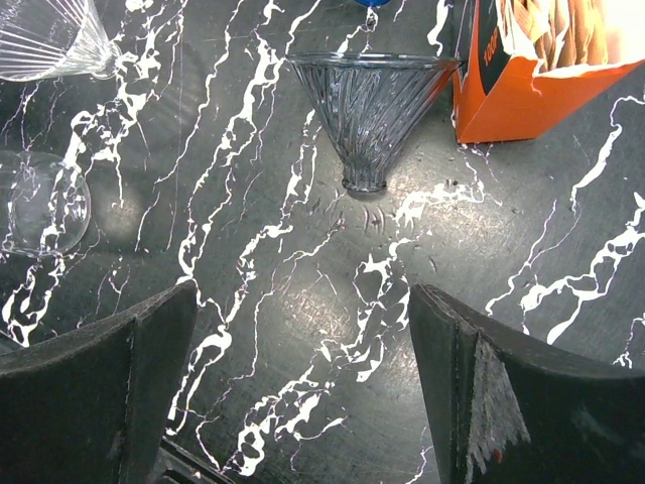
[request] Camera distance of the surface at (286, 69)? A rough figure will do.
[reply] about 31 centimetres
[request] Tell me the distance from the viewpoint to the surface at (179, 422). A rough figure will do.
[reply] about 33 centimetres
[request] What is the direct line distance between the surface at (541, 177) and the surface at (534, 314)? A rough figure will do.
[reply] about 10 centimetres
